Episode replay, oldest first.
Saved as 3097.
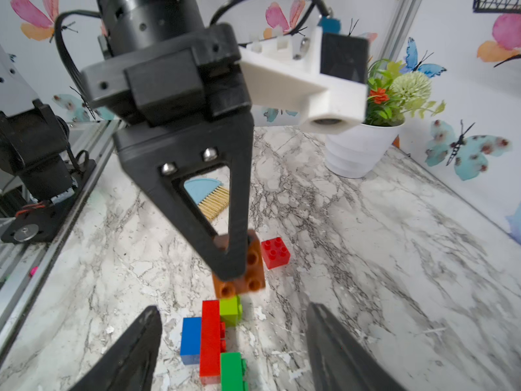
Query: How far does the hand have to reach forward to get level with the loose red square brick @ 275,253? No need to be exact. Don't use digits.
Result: Seventeen centimetres.
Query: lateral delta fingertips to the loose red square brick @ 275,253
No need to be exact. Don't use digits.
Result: Right six centimetres.
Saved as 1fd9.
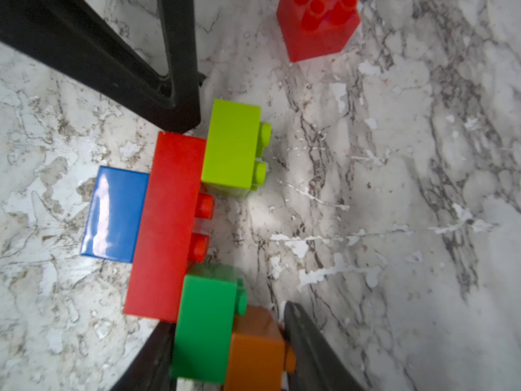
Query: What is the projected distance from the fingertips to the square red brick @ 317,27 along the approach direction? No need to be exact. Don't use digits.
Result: Seven centimetres.
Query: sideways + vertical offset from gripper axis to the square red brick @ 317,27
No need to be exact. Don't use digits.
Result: Right four centimetres, up eleven centimetres.
